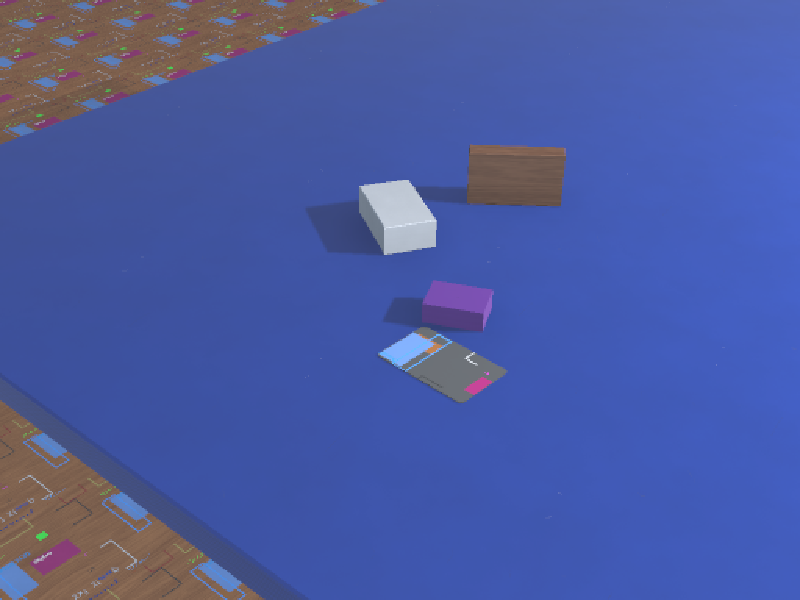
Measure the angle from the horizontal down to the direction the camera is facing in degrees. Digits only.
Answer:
34
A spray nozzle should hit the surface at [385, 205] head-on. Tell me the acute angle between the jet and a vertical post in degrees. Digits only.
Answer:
0
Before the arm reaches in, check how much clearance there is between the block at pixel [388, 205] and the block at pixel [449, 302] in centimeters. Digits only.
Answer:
8
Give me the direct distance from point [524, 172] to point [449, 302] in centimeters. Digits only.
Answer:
20
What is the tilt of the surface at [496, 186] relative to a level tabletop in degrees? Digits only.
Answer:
90
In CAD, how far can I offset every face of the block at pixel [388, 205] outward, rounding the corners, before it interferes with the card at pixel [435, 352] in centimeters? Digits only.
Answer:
11
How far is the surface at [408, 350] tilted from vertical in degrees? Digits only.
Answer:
90
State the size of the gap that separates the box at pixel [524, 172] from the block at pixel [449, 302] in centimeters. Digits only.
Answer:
16
